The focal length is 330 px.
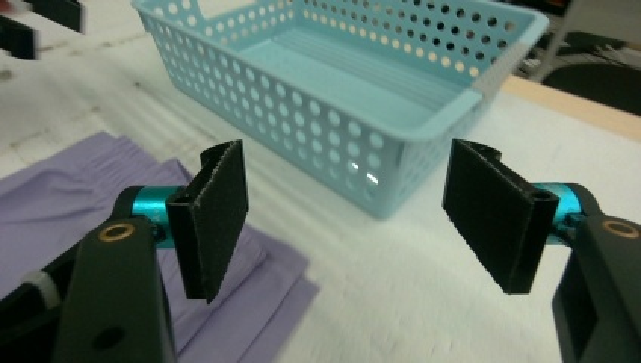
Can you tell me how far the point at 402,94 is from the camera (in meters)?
0.325

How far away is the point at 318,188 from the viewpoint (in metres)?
0.246

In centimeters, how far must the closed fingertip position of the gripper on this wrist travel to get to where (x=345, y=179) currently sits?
11.2

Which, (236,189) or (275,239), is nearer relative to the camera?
(236,189)

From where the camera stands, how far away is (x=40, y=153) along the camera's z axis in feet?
0.899

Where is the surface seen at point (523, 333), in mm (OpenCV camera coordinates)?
(109, 82, 175)

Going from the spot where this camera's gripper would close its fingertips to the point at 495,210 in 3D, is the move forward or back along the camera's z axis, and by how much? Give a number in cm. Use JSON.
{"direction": "back", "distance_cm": 2.7}

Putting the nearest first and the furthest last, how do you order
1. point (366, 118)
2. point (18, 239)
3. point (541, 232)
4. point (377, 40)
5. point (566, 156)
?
point (541, 232) < point (366, 118) < point (18, 239) < point (566, 156) < point (377, 40)

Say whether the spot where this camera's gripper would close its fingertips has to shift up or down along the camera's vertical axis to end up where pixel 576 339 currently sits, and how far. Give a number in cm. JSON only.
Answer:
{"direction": "down", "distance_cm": 2.5}

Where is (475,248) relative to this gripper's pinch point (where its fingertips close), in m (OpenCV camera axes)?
(0.036, 0.013, -0.018)

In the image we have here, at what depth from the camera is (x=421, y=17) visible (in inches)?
12.57

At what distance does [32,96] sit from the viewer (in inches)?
13.14

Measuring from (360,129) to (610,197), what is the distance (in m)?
0.204

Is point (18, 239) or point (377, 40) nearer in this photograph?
point (18, 239)

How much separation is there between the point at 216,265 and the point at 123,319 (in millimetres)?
35

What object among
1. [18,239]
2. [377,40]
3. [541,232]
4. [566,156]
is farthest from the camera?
[377,40]

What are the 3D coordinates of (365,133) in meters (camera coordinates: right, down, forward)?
(0.025, -0.026, 0.182)

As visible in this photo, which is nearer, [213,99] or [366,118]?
[366,118]

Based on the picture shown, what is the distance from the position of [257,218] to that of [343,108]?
0.097 meters

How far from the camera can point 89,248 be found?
2.55 inches

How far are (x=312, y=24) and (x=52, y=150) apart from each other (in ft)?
0.993

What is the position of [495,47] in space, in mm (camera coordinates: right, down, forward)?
(154, -117, 287)

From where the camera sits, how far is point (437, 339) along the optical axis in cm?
17.3

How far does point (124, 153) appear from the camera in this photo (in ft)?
0.717

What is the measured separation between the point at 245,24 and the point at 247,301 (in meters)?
0.313

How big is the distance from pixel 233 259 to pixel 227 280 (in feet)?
0.045

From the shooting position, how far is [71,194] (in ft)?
0.695
